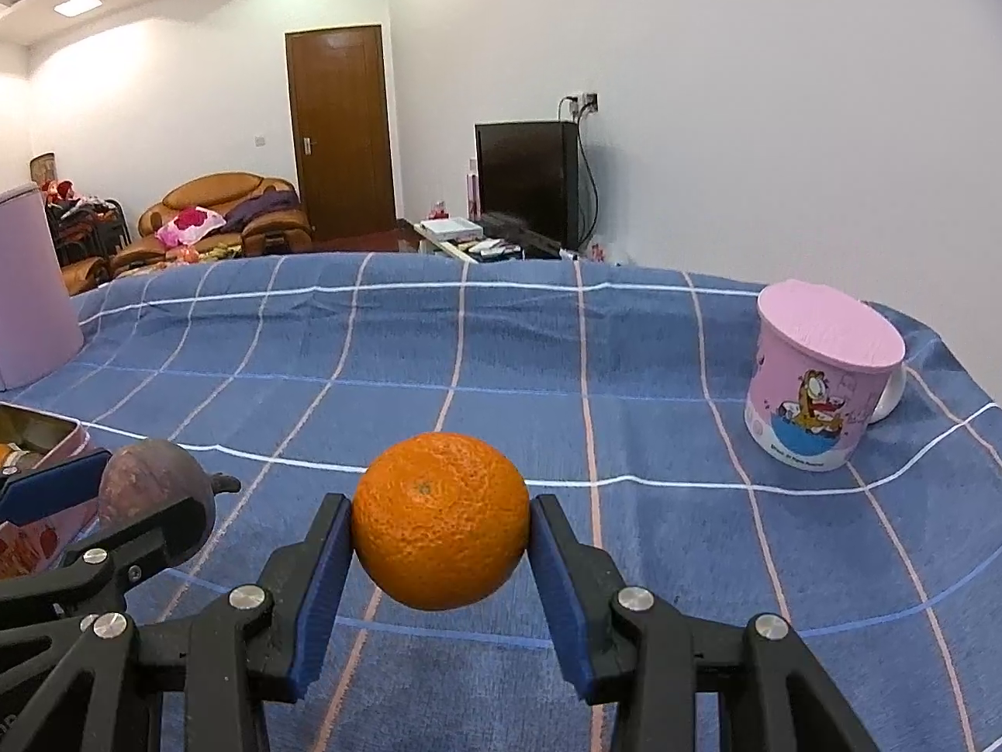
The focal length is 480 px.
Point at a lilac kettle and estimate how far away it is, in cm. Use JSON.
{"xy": [41, 340], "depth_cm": 39.5}
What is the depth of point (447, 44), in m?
2.400
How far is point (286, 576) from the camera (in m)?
0.083
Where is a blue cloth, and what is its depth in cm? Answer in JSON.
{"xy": [692, 507], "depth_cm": 20.3}
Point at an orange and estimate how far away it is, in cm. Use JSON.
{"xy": [441, 504], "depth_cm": 10.4}
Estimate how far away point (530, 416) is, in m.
0.286
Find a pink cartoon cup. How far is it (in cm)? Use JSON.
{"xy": [829, 354], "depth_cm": 18.0}
